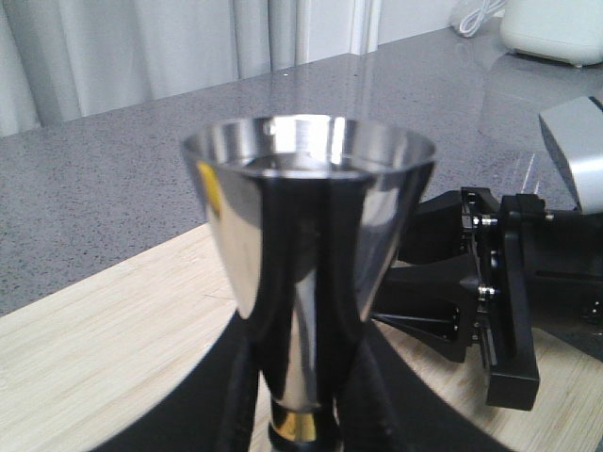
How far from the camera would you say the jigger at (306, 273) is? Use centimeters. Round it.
About 7 cm.

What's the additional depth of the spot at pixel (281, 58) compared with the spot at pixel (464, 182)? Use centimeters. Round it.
About 31 cm.

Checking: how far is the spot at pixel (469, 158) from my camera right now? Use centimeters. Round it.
About 52 cm.

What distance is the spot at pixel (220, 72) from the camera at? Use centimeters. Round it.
About 70 cm.

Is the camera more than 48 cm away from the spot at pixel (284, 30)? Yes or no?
Yes.

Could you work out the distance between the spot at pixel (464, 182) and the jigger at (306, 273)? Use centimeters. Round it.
About 43 cm.

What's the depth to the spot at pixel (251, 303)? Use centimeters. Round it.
About 8 cm.

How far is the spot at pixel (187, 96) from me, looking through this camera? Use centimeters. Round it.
About 65 cm.

